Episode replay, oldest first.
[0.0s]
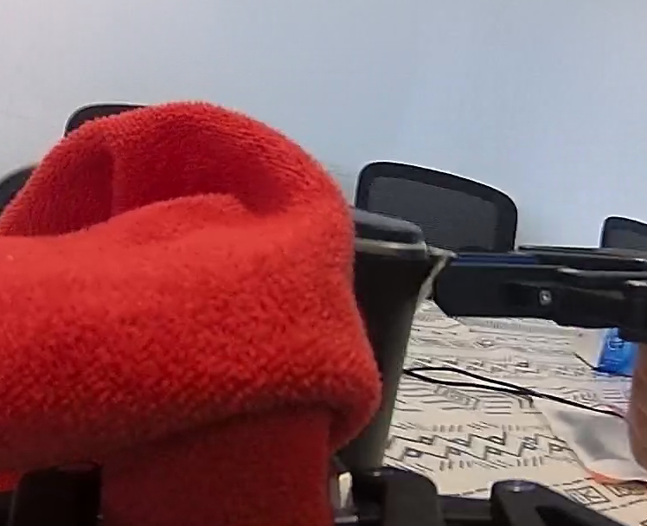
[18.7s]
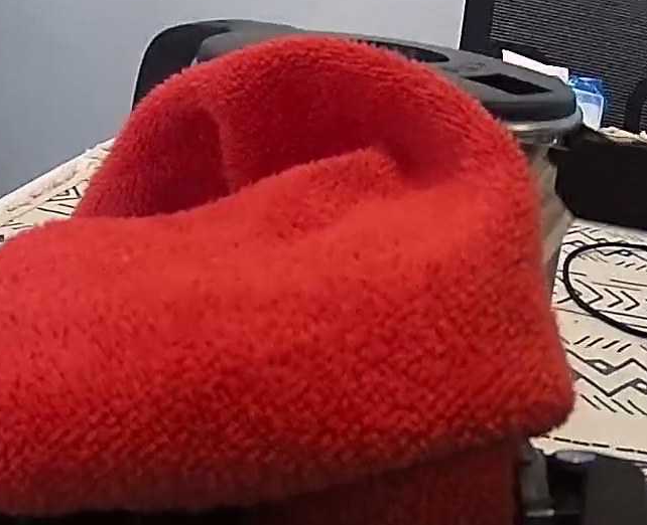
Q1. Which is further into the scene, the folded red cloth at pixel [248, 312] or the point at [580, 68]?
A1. The point at [580, 68]

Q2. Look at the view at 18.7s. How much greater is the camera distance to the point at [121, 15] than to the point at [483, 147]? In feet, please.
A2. Approximately 5.7 feet

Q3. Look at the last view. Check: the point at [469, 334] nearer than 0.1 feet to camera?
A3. No

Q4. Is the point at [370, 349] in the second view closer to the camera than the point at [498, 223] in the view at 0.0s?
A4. Yes

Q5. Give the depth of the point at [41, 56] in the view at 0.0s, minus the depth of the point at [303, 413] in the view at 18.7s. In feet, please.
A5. 4.6 feet

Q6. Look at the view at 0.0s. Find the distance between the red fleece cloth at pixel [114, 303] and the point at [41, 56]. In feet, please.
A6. Approximately 5.4 feet

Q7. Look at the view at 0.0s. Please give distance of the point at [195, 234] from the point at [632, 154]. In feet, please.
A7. Approximately 7.6 feet

